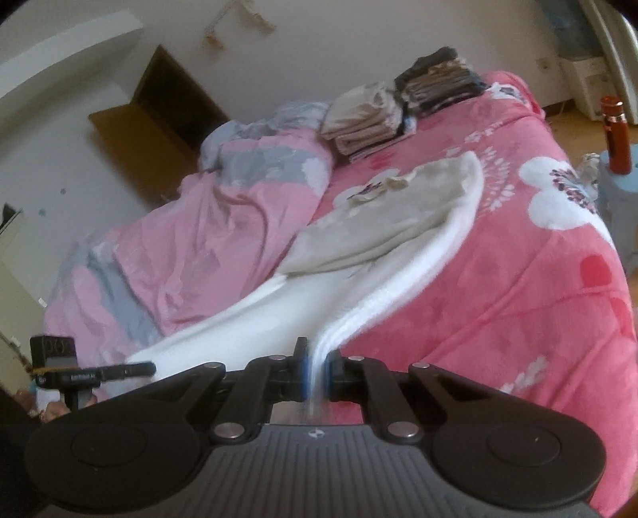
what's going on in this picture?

a black gripper is holding a piece of white clothing over a bed with pink floral bedding, with stacks of folded clothes at the back and another gripper off to the left.

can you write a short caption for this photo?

a gripper handles a white garment on a bed beside folded laundry.

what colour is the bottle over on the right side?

it's a reddish-orange colour.

How far would I have to move to get from the white garment near x=359, y=255 to the surface at x=406, y=184 in a straight line? Measure in inches. Just the number.

7.8

